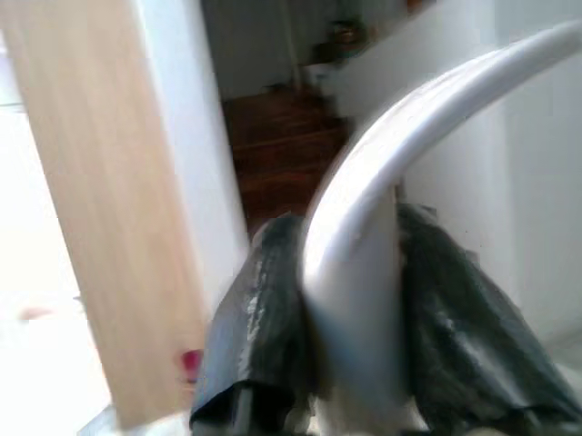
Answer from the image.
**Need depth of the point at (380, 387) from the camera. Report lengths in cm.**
6.3

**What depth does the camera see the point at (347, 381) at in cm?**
6.4

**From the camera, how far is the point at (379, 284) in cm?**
6.0

